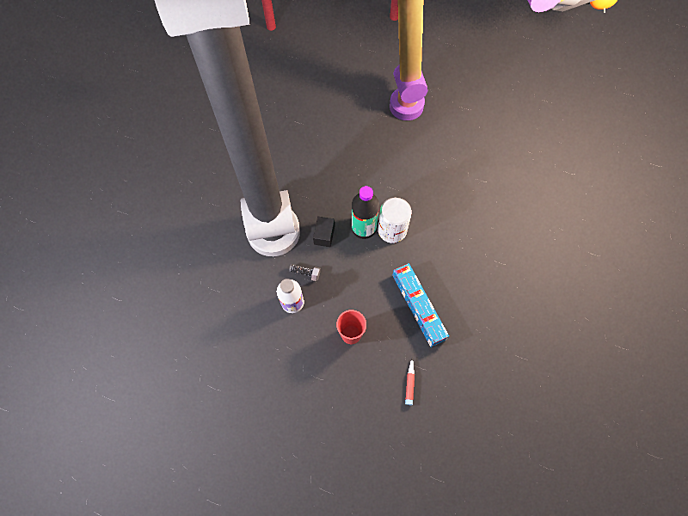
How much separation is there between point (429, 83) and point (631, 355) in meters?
0.89

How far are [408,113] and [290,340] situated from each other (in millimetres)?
693

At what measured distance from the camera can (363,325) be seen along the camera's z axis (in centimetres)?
114.8

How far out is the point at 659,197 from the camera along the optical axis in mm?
1340

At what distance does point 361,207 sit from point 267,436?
54.9 cm

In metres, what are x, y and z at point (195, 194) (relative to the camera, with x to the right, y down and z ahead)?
(-0.391, -0.167, 1.356)

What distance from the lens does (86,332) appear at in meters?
1.22

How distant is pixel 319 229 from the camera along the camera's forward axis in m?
1.27

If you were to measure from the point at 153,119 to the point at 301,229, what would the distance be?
1.797 ft

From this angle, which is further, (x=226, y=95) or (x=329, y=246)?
(x=329, y=246)

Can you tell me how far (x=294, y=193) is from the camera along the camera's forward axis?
1354 mm

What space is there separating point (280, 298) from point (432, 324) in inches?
13.77

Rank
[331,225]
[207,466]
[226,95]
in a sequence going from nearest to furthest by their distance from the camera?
1. [226,95]
2. [207,466]
3. [331,225]

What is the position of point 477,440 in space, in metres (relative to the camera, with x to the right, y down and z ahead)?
(0.291, 0.398, 1.119)

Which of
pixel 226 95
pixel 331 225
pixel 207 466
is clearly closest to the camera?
pixel 226 95

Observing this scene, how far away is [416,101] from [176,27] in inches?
31.99

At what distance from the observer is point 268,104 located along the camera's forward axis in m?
1.46

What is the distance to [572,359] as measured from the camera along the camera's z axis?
3.884 feet

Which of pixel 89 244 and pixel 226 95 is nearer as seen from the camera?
pixel 226 95

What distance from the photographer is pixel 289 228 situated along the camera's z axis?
119.6 centimetres

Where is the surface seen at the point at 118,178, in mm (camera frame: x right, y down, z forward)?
(-605, -213, 1377)

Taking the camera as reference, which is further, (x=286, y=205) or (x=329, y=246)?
(x=329, y=246)

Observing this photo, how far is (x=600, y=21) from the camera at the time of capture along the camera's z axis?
1.57 metres
